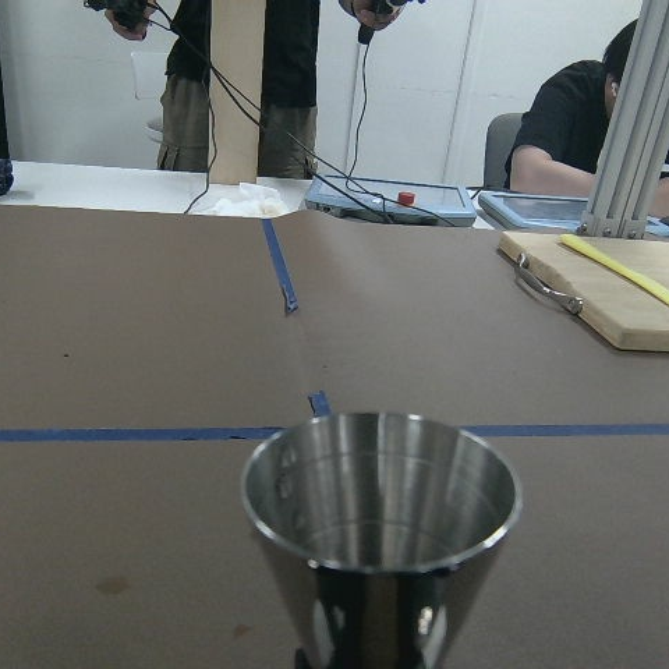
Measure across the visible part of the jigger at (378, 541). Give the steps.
Actual span ~ 6.1 cm
Opposite edges: (261, 541), (502, 541)
Span in the image = 502 - 261 = 241 px
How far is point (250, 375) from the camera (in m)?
0.387
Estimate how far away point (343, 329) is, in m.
0.459
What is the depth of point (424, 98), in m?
2.542
